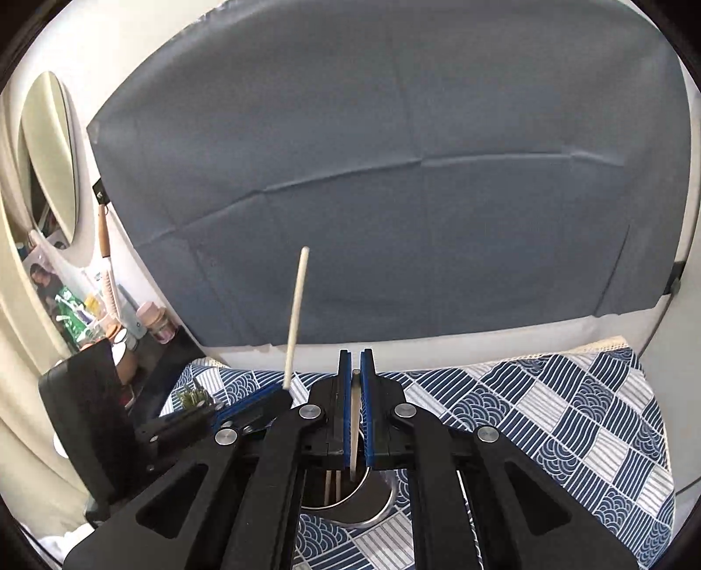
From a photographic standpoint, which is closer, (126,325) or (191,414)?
(191,414)

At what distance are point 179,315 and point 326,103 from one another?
56.4 cm

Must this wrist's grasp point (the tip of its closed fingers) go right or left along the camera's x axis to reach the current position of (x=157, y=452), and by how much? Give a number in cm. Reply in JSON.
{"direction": "left", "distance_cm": 13.4}

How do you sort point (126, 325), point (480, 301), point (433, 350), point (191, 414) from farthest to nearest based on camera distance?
point (126, 325) > point (433, 350) > point (480, 301) > point (191, 414)

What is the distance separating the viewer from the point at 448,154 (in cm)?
27.2

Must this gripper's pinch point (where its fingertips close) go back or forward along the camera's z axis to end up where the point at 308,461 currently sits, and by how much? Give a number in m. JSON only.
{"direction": "back", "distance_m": 0.063}

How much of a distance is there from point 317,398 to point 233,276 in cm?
40.9

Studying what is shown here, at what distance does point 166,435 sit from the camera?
0.457 ft

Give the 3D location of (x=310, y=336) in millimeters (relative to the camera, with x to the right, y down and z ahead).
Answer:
(-74, 85, 514)

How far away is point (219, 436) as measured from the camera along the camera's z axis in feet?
0.205

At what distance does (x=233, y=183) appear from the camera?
0.333 m

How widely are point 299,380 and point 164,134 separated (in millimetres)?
483

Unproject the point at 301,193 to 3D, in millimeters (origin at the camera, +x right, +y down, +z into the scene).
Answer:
(-63, -129, 332)

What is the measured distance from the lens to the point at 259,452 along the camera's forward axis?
6.5 centimetres

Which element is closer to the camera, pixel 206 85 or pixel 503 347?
pixel 206 85

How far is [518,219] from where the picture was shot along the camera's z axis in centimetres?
30.2

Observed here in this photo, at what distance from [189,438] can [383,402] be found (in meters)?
0.162

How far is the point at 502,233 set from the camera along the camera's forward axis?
320 millimetres

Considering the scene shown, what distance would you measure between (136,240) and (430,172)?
56.7cm

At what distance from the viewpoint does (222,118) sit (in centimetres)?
27.4

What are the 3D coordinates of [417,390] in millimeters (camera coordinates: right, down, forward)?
(109, 156, 399)

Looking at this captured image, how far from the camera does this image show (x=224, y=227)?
38.3 centimetres

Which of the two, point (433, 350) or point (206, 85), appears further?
point (433, 350)

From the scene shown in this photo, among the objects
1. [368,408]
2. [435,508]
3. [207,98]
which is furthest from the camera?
[207,98]

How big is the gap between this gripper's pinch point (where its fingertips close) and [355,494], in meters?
0.133

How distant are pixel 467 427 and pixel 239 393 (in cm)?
41.4

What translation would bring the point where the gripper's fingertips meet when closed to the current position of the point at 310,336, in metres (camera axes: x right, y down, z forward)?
(-0.076, 0.051, 0.385)
